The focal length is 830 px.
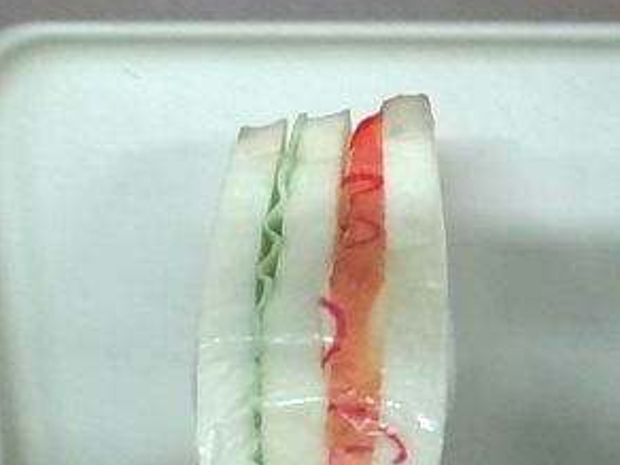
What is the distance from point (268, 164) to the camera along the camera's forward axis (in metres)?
0.171

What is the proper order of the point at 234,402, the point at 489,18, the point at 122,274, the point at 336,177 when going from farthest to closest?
1. the point at 122,274
2. the point at 489,18
3. the point at 336,177
4. the point at 234,402

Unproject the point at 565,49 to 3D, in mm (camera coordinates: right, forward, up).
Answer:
(75, 242, 53)

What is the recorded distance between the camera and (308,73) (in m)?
0.253

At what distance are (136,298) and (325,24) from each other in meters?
0.105

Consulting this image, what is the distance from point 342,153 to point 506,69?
9.8 centimetres

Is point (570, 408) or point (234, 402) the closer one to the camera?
point (234, 402)

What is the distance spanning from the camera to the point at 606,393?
25.5 cm

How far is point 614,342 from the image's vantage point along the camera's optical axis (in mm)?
253

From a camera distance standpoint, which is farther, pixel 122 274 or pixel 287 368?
pixel 122 274

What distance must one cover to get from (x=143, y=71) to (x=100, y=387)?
104 millimetres

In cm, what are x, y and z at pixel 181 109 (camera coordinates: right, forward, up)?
(-3.8, 26.0, 3.7)

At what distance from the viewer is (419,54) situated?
0.814 feet

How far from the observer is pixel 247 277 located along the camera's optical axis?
15.3cm

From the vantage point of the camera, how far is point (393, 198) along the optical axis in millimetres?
158

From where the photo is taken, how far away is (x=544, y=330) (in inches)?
10.03

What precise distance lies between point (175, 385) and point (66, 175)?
76 millimetres

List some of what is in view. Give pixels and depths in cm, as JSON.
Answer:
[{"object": "sandwich", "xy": [323, 379], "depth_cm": 14.0}]
